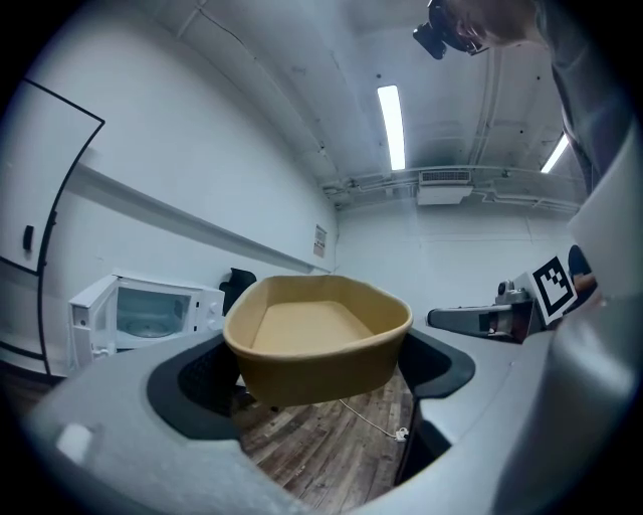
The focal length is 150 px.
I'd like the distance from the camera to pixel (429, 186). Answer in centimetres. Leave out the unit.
214.3
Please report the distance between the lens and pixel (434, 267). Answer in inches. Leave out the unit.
98.1
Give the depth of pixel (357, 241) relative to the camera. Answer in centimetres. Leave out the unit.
327.3
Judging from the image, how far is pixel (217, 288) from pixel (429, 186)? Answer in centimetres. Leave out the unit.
333.0
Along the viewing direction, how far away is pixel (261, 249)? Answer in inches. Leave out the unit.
70.8
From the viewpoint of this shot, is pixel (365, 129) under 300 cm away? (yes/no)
yes
